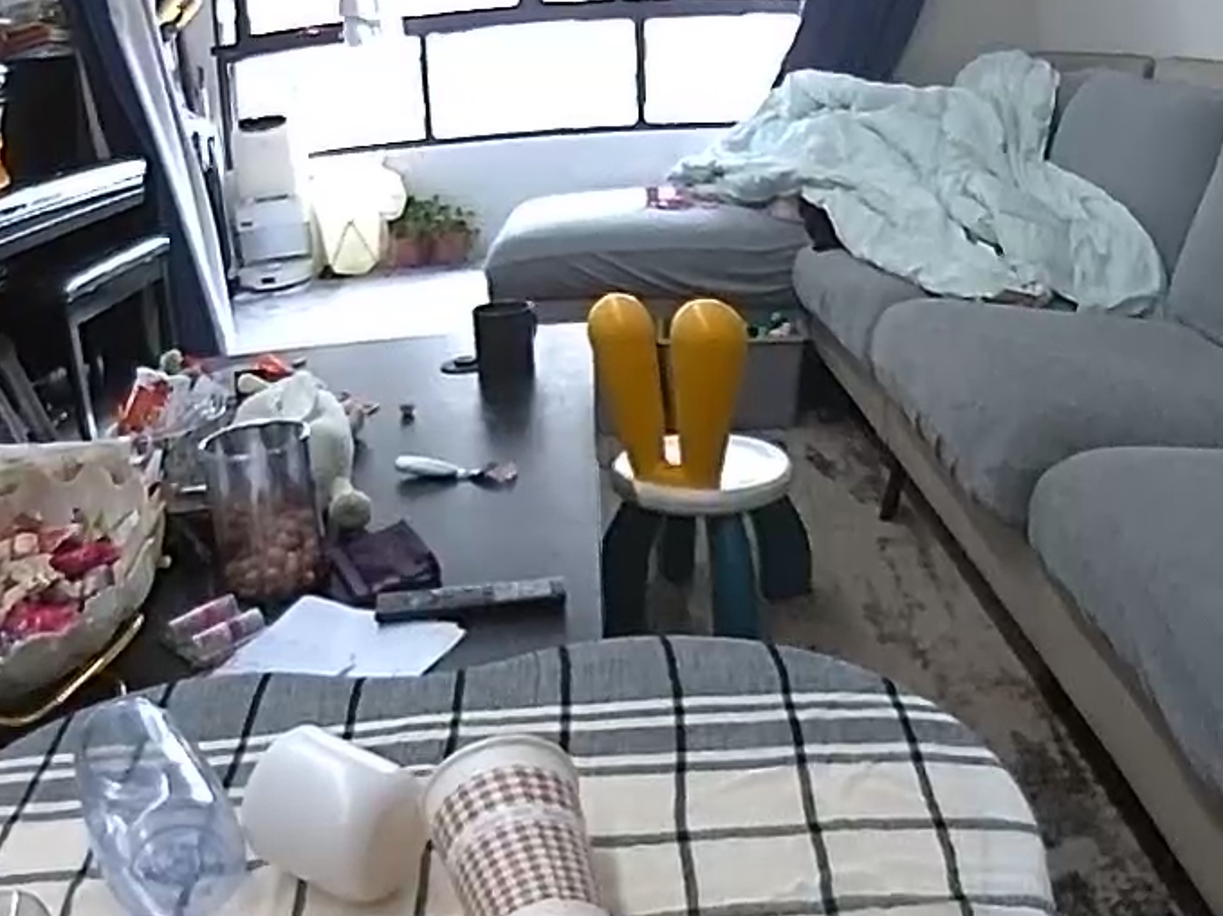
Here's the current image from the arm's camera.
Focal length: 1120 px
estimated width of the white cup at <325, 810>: 8.0 cm
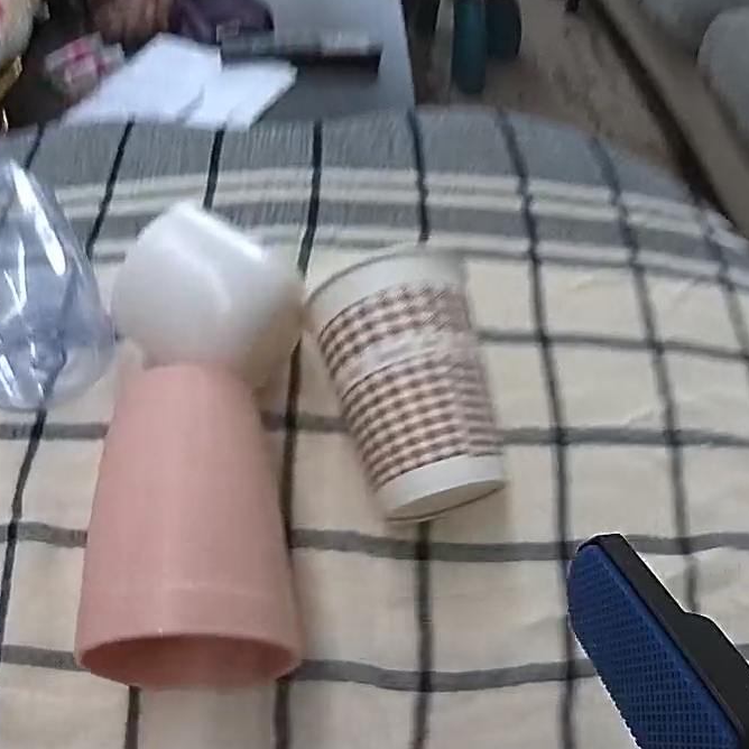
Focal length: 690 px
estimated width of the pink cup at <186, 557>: 6.2 cm
